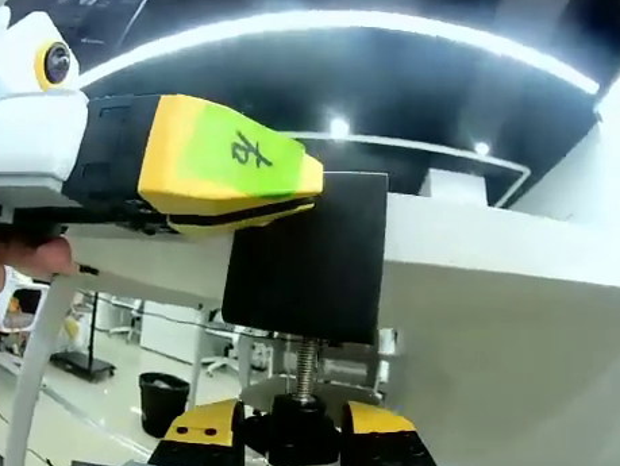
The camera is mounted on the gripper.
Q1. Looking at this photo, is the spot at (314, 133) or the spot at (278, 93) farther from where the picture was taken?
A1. The spot at (314, 133).

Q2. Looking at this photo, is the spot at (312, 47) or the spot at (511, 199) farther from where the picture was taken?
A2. The spot at (511, 199).

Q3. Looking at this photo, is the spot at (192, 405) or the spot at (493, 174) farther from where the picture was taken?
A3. The spot at (493, 174).

